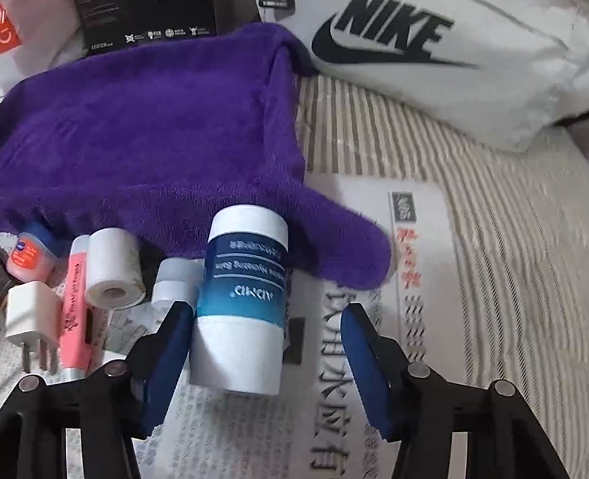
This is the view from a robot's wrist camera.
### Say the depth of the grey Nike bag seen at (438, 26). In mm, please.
174 mm

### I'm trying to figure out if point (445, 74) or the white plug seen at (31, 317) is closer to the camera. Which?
the white plug seen at (31, 317)

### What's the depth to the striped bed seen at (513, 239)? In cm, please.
17.2 cm

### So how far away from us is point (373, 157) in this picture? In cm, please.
20.6 cm

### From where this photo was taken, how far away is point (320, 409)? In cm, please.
11.6 cm

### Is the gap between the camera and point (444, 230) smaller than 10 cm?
no

